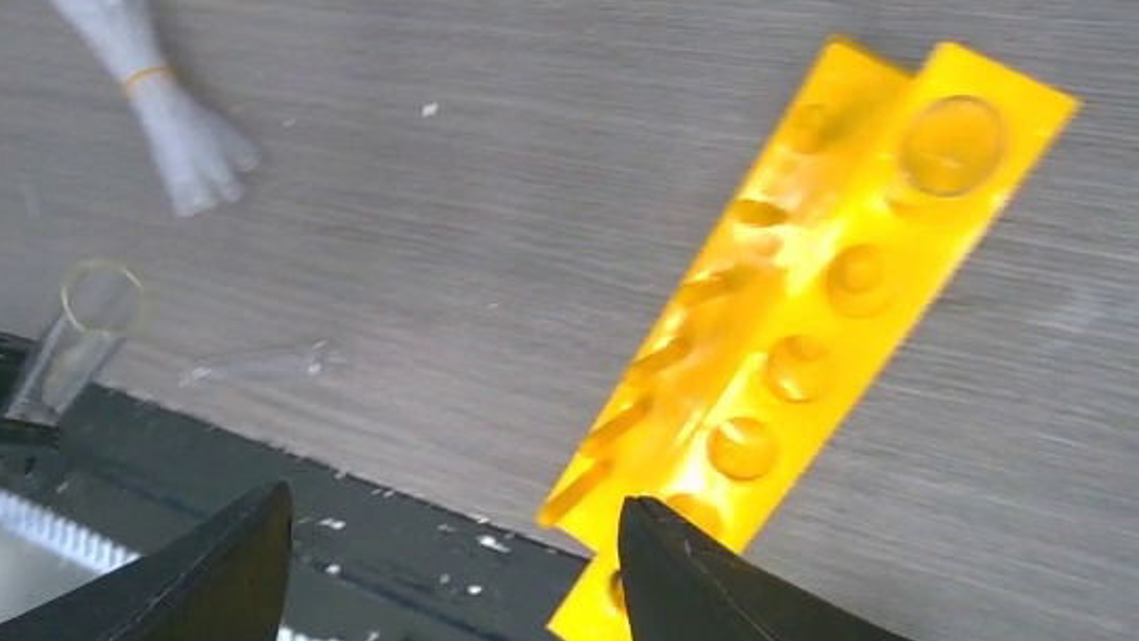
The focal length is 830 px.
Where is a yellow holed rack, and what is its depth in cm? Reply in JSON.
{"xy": [882, 173], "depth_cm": 23.8}
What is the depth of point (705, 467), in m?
0.274
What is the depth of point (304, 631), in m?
0.477
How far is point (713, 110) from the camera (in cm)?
33.7
